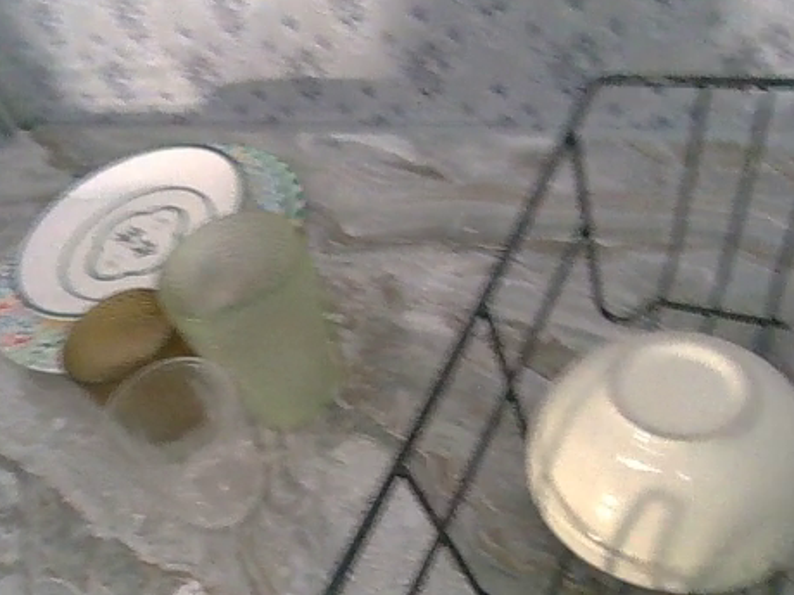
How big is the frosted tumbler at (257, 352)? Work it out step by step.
Actual size ≈ 12.8 cm
Edge pixels: (218, 219), (280, 429)
Size in the image = √((280 − 218)² + (429 − 219)²) = 219 px
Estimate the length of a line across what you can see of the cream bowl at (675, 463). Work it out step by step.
Actual size ≈ 10.2 cm
Edge pixels: (621, 578), (737, 347)
Size in the image = √((737 − 621)² + (578 − 347)²) = 258 px
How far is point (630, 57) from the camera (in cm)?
47.6
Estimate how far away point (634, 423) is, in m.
0.25
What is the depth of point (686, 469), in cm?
24.2
